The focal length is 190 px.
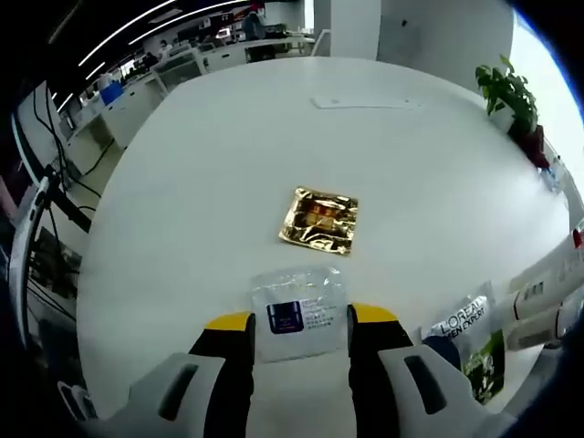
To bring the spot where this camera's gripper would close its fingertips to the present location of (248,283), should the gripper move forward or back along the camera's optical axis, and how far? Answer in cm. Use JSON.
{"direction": "forward", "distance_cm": 2.4}

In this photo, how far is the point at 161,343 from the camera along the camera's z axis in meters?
0.115

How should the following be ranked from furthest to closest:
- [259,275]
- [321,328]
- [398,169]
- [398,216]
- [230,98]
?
1. [230,98]
2. [398,169]
3. [398,216]
4. [259,275]
5. [321,328]

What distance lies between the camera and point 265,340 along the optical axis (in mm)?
122

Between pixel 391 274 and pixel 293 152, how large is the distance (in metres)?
0.178

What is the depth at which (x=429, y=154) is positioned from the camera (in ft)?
0.755

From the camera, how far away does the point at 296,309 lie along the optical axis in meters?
0.133

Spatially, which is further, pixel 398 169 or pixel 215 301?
pixel 398 169

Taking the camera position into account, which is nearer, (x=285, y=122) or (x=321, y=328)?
(x=321, y=328)

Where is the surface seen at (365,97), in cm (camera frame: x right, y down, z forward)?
(15.0, -26.4, 33.9)

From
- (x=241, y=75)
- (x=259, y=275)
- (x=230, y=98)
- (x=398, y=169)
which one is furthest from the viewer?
(x=241, y=75)

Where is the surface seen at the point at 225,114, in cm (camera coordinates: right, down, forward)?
(-13.6, -20.1, 31.6)

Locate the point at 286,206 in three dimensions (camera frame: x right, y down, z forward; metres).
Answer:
(-0.010, -0.012, 0.188)

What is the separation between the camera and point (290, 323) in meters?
0.128

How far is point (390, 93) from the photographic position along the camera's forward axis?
36.8 centimetres

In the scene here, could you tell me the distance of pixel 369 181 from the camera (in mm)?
202

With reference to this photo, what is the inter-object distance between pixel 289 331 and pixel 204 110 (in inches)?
17.07

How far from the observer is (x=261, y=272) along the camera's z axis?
0.504 ft

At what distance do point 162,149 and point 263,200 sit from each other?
0.820 ft

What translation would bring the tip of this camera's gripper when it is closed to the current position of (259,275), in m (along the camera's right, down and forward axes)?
(-0.028, -0.004, 0.028)

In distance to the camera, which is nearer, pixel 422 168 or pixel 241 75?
pixel 422 168

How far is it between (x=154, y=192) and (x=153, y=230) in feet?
0.219

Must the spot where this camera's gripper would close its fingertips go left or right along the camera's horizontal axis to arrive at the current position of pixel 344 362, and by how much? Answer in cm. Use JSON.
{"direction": "right", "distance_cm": 3.8}

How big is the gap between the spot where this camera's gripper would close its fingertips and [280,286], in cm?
2.2

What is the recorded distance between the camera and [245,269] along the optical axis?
0.510ft

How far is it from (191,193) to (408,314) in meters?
0.257

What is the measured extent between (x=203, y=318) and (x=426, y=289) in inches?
7.57
